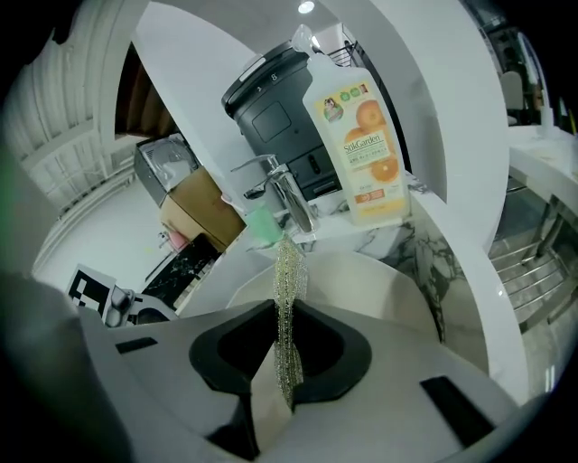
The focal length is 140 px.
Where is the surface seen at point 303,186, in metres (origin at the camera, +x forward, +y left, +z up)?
(0.637, -0.081, 0.217)

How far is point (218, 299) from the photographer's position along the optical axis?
0.289 metres

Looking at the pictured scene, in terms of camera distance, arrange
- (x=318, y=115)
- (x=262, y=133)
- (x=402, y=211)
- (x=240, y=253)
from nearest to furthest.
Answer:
(x=318, y=115), (x=402, y=211), (x=240, y=253), (x=262, y=133)

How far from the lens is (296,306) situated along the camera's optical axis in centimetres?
9.2

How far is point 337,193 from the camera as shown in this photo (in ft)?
0.932

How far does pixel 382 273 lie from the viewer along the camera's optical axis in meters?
0.190

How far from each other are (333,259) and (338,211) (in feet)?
0.358

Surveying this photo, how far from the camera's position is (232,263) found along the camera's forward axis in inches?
13.66

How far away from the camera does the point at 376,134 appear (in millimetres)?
131

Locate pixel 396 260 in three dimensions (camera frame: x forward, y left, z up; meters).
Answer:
(0.219, -0.209, -0.056)

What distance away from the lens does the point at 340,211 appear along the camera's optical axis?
0.292 meters

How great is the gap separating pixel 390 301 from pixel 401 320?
0.035 m

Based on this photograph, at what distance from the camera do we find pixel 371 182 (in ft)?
0.553

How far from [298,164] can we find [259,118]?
273mm

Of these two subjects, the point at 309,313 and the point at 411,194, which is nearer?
the point at 309,313

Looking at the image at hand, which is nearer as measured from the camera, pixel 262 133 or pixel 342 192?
pixel 342 192

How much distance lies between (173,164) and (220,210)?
1089 mm

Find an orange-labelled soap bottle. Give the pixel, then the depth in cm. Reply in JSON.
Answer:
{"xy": [361, 149], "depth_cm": 15.0}
